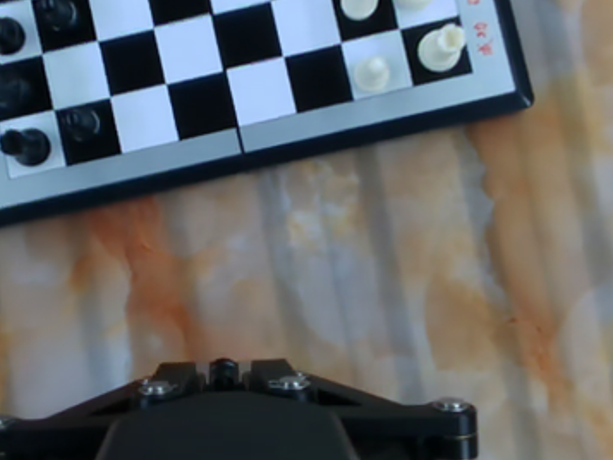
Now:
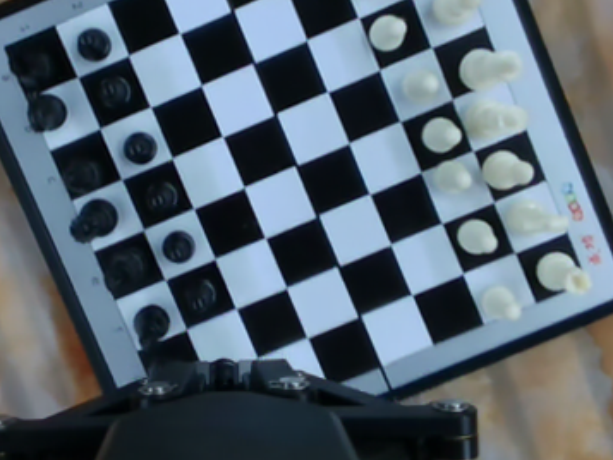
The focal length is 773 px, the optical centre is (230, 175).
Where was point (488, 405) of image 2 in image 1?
[353, 208]
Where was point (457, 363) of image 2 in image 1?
[319, 136]
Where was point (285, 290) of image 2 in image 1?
[152, 31]
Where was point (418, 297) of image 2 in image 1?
[289, 60]
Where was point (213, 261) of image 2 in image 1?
out of view
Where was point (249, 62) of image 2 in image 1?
out of view
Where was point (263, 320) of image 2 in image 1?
[122, 56]
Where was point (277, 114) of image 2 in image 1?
out of view
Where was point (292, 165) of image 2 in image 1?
out of view
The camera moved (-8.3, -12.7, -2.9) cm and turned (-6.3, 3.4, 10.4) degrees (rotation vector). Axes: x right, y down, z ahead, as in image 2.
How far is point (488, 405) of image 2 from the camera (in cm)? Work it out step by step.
Same point in image 1: (353, 208)
Lens distortion: small
With the camera's turn undone = (353, 208) rotated by (6.3, -3.4, -10.4) degrees = (303, 105)
Shift in y = 105 − 405 = -300 px
Pixels from centre = 105 − 175 = -70 px
Depth = (focal length × move down − pixels from centre × move ahead) ÷ shift = (773 × (-12.7) − (-70) × (-2.9)) ÷ (-300) = (-9817.1 − 203) ÷ (-300) = -10020.1 ÷ (-300) = 33.4 cm
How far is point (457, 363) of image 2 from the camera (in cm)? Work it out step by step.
Same point in image 1: (319, 136)
Lens distortion: small
With the camera's turn undone = (319, 136) rotated by (6.3, -3.4, -10.4) degrees = (258, 39)
Shift in y = 39 − 363 = -324 px
Pixels from centre = 39 − 175 = -136 px
Depth = (focal length × move down − pixels from centre × move ahead) ÷ shift = (773 × (-12.7) − (-136) × (-2.9)) ÷ (-324) = (-9817.1 − 394.4) ÷ (-324) = -10211.5 ÷ (-324) = 31.5 cm
